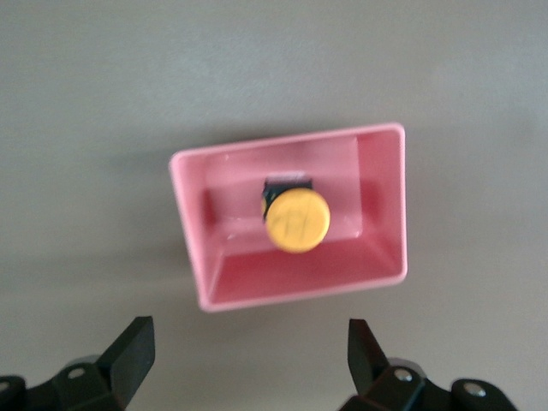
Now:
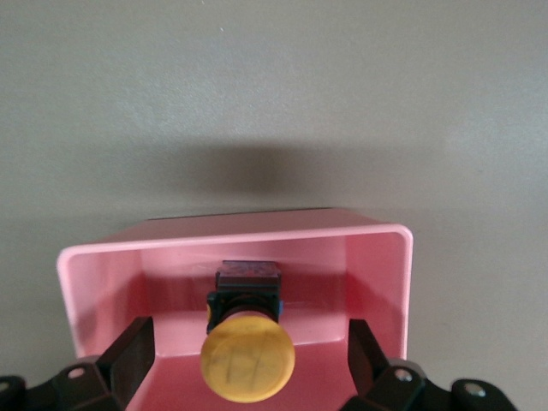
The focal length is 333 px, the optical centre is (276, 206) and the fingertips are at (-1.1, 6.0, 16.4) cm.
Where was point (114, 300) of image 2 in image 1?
[200, 200]
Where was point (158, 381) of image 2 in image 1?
[227, 268]
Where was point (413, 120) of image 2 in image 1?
[406, 56]
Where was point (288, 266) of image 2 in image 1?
[316, 178]
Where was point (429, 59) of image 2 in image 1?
[416, 6]
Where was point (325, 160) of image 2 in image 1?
[339, 92]
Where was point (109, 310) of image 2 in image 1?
[199, 206]
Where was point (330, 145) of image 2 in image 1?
[343, 81]
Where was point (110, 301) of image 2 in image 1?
[198, 200]
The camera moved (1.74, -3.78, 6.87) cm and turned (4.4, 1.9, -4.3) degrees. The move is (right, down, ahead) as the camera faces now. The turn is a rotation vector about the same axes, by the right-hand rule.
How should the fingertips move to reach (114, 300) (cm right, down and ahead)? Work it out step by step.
Same point in image 1: (200, 200)
Lens distortion: small
Corrected for the turn = (200, 200) rotated by (-4.4, -1.9, 4.3) degrees = (188, 219)
Parallax in y = 219 - 300 = -81 px
Pixels from centre = 219 - 206 = 13 px
Depth = (focal length * move down - pixels from centre * move ahead) / parallax = (333 * (-3.78) - 13 * 6.87) / (-81) = (-1258.74 - 89.31) / (-81) = -1348.05 / (-81) = 16.6 cm
Right of the camera = (x - centre x) * depth / focal length = (114 - 276) * 16.6 / 333 = -8.1 cm
Down from the camera = (y - centre y) * depth / focal length = (300 - 206) * 16.6 / 333 = 4.7 cm
Offset = (right, down, depth) - fingertips = (-8.1, 4.7, 16.6) - (-1.1, 6.0, 16.4) = (-7.0, -1.3, 0.2) cm
Between the fingers? no
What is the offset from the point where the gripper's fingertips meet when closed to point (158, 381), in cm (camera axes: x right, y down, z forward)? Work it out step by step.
Same point in image 1: (227, 268)
Lens distortion: small
Corrected for the turn = (227, 268) rotated by (-4.4, -1.9, 4.3) degrees = (209, 291)
Parallax in y = 291 - 381 = -90 px
Pixels from centre = 291 - 206 = 85 px
Depth = (focal length * move down - pixels from centre * move ahead) / parallax = (333 * (-3.78) - 85 * 6.87) / (-90) = (-1258.74 - 583.95) / (-90) = -1842.69 / (-90) = 20.5 cm
Right of the camera = (x - centre x) * depth / focal length = (158 - 276) * 20.5 / 333 = -7.3 cm
Down from the camera = (y - centre y) * depth / focal length = (381 - 206) * 20.5 / 333 = 10.8 cm
Offset = (right, down, depth) - fingertips = (-7.3, 10.8, 20.5) - (-1.1, 6.0, 16.4) = (-6.2, 4.8, 4.1) cm
Between the fingers? no
